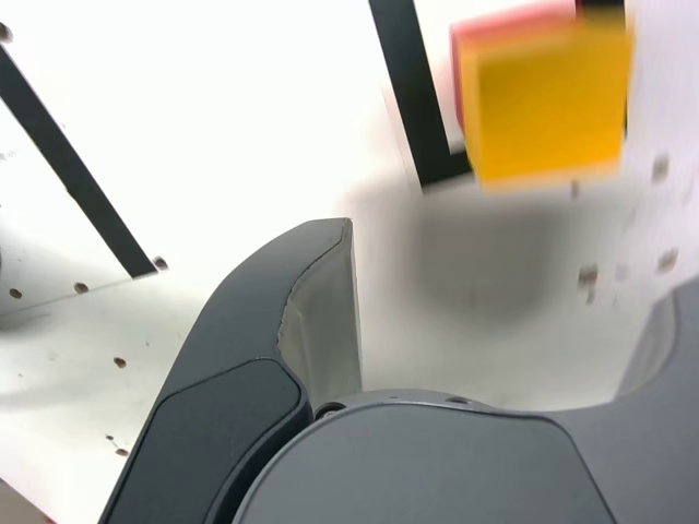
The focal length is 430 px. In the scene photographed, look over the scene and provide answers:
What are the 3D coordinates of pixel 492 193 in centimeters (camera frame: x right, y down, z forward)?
(7.5, -3.5, 21.8)

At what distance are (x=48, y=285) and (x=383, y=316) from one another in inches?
8.75

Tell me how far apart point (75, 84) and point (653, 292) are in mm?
327

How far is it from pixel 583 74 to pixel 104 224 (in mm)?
250

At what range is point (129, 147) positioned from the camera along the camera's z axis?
0.22 m

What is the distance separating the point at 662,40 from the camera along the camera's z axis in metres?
0.18

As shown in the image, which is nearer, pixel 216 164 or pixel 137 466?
pixel 137 466

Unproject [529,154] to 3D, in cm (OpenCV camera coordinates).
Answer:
(5.5, -3.3, 12.8)

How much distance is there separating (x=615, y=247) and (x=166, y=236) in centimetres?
25.2

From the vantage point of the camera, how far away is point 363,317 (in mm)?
268

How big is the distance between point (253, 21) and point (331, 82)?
4.2cm

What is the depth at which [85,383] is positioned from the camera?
33.0 cm

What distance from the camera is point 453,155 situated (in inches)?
8.26

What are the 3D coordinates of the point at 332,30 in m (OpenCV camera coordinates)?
(-0.006, -0.102, 0.186)

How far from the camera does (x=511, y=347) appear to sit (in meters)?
0.27

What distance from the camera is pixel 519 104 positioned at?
0.12 m

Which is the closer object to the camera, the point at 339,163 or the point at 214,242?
the point at 339,163

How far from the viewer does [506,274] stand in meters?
0.24

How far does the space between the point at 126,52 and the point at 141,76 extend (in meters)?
0.01

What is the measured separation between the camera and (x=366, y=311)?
0.27 meters

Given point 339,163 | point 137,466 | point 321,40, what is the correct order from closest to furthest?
point 137,466, point 321,40, point 339,163

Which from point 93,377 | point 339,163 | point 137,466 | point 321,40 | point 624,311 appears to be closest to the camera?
point 137,466

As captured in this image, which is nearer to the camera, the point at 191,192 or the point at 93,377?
the point at 191,192
